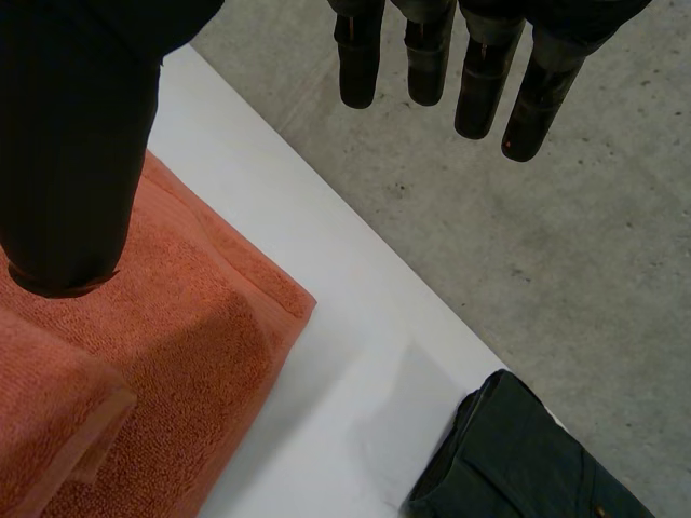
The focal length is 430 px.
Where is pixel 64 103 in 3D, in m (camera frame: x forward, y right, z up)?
(0.068, -0.045, 0.025)

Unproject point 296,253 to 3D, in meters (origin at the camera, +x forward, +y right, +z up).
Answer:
(0.438, -0.047, 0.003)

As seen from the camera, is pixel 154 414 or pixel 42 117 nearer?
pixel 42 117

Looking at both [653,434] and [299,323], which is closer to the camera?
[299,323]

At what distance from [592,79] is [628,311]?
0.30 m

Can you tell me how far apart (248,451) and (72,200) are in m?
0.20

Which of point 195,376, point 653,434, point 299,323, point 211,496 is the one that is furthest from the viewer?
point 653,434

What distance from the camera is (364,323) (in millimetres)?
427

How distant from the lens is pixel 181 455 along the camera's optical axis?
0.21 m

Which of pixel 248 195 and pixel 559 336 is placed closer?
pixel 248 195

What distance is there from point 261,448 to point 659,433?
583mm

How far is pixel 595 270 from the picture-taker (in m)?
0.56

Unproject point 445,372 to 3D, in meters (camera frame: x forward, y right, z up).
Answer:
(0.468, 0.114, -0.129)

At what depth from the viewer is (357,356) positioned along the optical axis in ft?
1.23

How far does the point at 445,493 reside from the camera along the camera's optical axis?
0.830 ft

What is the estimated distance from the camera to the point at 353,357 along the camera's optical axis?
37.1 centimetres

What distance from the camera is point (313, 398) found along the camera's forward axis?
304 mm

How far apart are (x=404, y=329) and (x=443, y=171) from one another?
0.25 meters

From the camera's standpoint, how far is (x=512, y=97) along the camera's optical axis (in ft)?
1.80

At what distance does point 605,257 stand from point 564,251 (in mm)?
49

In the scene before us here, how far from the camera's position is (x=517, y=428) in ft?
1.10

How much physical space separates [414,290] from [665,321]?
1.047 feet

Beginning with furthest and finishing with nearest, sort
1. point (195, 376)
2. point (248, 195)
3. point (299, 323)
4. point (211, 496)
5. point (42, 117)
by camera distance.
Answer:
1. point (248, 195)
2. point (299, 323)
3. point (195, 376)
4. point (211, 496)
5. point (42, 117)
